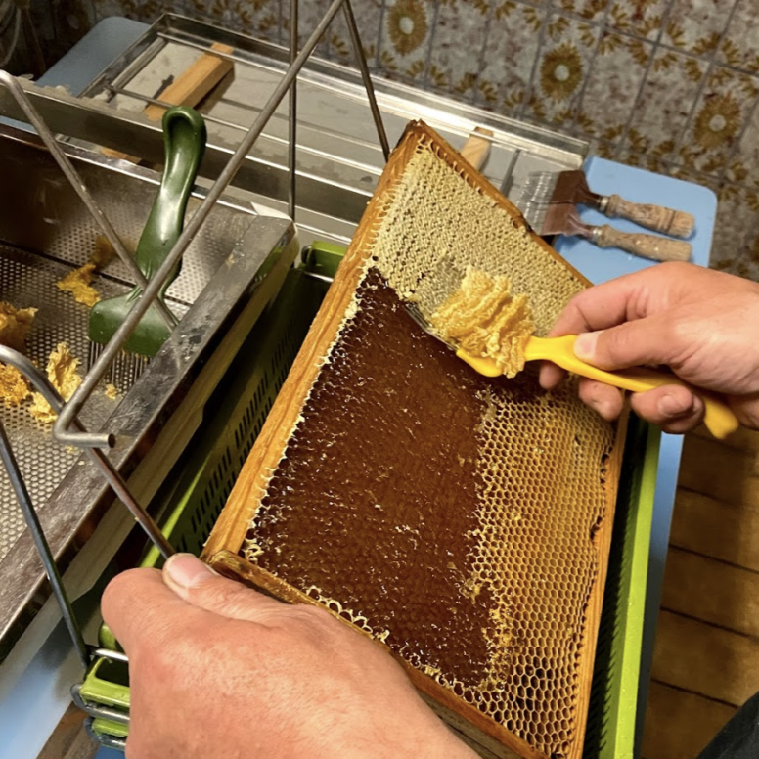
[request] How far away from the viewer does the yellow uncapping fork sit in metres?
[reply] Depth: 0.603 m.
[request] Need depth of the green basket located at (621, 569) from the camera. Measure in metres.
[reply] 0.630 m or so.
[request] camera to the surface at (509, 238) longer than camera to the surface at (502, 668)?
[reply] Yep.
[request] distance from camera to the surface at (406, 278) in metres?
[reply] Roughly 0.586 m.
